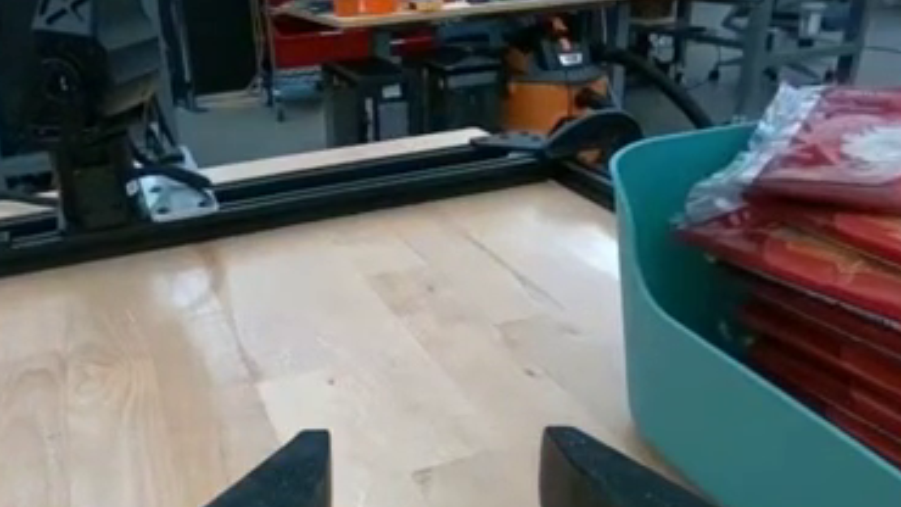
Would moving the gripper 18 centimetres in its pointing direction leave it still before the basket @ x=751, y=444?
No

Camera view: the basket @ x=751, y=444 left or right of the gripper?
I'm going with right.

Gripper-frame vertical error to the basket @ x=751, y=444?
You'd move 7.4 centimetres down.

